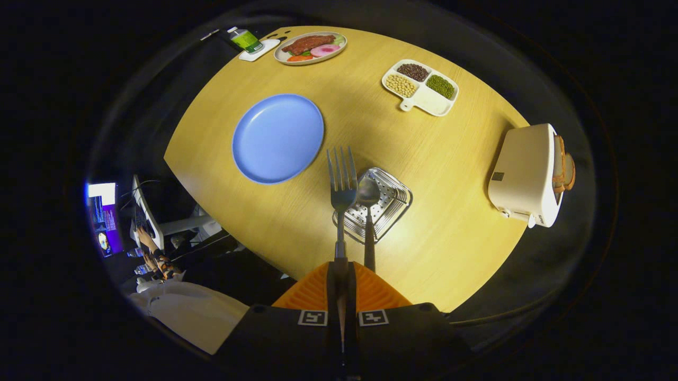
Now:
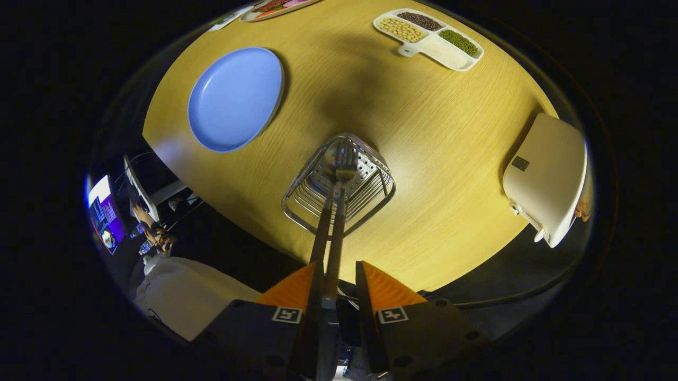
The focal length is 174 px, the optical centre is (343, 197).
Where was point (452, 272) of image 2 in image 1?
[467, 287]
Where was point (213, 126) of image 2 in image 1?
[254, 161]
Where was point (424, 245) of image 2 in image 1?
[437, 262]
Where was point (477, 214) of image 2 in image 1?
[476, 227]
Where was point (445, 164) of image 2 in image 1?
[441, 190]
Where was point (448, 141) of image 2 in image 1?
[441, 172]
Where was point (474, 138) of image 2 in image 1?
[459, 167]
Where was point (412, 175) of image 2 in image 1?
[419, 201]
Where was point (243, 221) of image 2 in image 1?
[269, 252]
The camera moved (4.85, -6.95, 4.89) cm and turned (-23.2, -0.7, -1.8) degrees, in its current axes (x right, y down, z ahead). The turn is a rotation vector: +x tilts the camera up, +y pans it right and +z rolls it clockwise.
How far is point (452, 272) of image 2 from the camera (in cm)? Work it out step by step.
In image 1: (467, 287)
Lens distortion: too large to triangulate
Depth by eye ≈ 31.6 cm
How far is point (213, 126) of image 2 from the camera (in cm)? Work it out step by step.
In image 1: (254, 161)
Lens distortion: too large to triangulate
Depth by eye ≈ 21.3 cm
